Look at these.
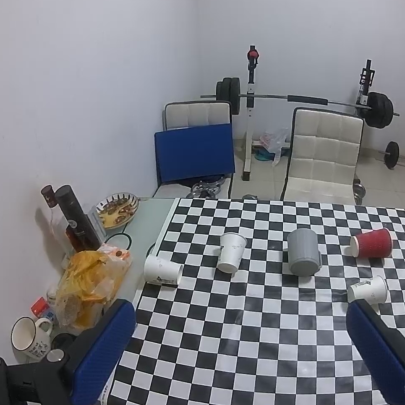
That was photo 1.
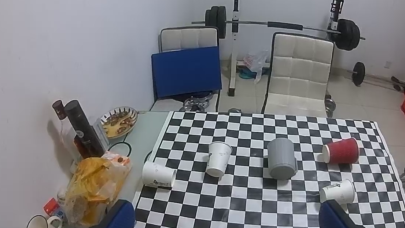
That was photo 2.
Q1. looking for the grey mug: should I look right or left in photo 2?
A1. right

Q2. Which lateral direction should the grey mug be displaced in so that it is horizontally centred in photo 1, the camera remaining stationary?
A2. left

